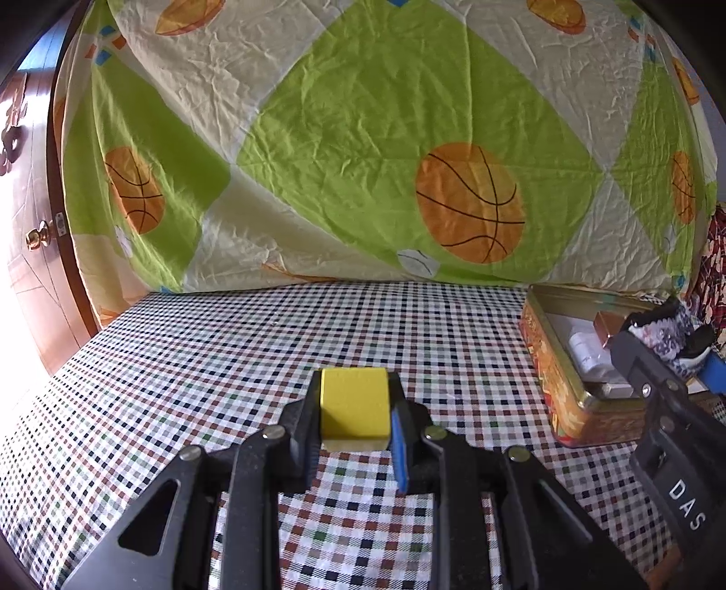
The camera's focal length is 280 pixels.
Along the camera's viewing axis, the yellow block near <354, 404> is 9.3cm out.
Along the camera's viewing axis, the tin near <544, 362> is 21.1cm out.
Along the camera's viewing axis, the spot at <445, 395> is 21.9cm out.
Along the camera's viewing axis, the spot at <443, 204> is 31.2cm out.
Along the camera's viewing axis, the checked tablecloth near <272, 344> is 29.6cm out.
Along the camera's viewing axis, the spot at <475, 119> is 25.4cm out.
